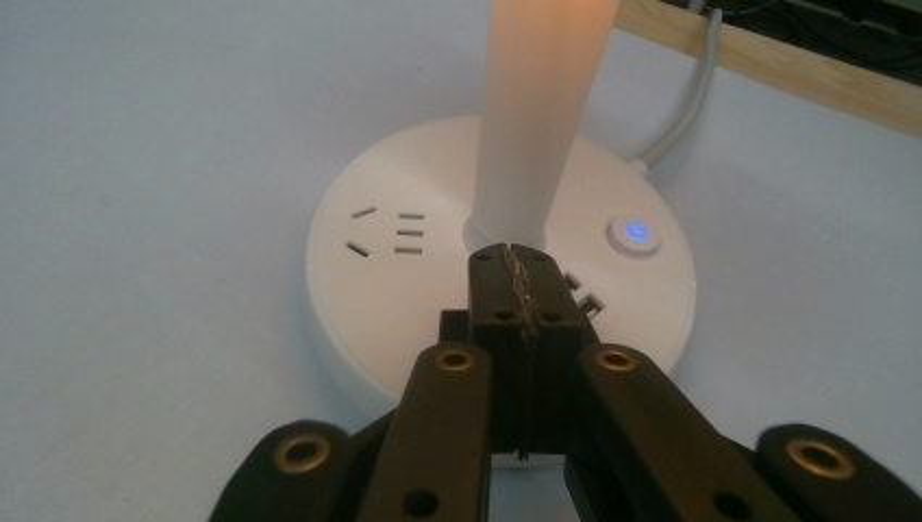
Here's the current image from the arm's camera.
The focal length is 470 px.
**Suppose someone stood far beyond both objects, looking straight back toward the camera. Which would be farther from them, the wooden strip or the round button seen at (631, 233)?**
the round button

**Suppose the planner mirrors the frame horizontally. Which side, right or left, holds the round button seen at (631, 233)?**
left

**Which side of the round button seen at (631, 233) would I tap, right or left as seen in the image, to move it farther from the wooden strip?**
right

**Would the round button seen at (631, 233) need a longer hook than the wooden strip to pull it in to the camera?**
no

